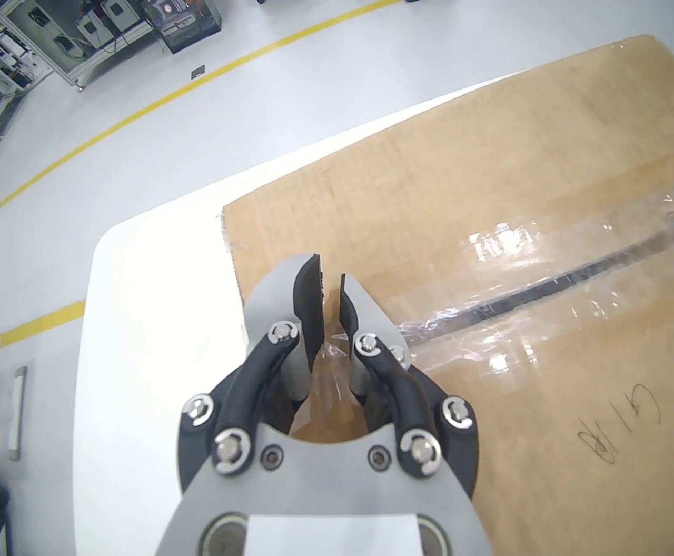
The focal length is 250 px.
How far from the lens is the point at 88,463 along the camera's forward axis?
312mm

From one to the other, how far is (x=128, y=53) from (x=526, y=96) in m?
3.604

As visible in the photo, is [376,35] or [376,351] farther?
[376,35]

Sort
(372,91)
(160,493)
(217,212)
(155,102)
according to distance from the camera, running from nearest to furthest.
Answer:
(160,493) → (217,212) → (372,91) → (155,102)

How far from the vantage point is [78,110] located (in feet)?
6.844

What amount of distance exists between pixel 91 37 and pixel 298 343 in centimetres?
358.1

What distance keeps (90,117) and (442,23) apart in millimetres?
2750

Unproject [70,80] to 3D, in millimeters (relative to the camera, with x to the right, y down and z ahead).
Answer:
(-2487, -1940, 2128)

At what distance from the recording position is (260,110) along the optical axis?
141.4cm

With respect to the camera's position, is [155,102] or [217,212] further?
[155,102]

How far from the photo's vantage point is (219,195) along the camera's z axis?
0.400 m

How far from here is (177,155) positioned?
146.0cm

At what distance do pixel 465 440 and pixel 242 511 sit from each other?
5.7cm

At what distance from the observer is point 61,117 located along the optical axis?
84.90 inches

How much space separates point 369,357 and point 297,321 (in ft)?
0.097

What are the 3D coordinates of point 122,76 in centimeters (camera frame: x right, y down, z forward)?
(-184.2, -184.1, 206.5)

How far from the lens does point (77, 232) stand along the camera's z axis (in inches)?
57.58

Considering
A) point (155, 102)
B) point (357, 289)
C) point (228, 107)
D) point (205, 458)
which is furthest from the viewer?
point (155, 102)

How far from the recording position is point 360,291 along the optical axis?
0.115 m

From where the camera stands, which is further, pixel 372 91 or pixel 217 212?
pixel 372 91

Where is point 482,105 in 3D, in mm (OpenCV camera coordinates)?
(96, -108, 148)

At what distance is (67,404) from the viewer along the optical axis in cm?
107.2

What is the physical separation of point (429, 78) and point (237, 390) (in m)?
1.624
